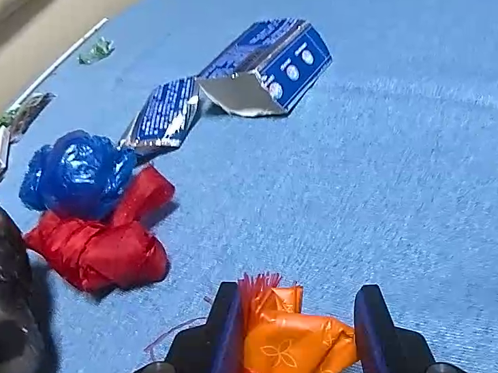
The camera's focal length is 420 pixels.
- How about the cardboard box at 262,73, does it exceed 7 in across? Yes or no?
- No.
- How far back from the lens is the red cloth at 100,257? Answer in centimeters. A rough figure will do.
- 22 cm, roughly.
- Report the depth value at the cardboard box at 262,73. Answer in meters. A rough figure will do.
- Around 0.29 m.
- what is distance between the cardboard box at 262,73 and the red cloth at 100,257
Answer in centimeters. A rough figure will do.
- Roughly 16 cm.
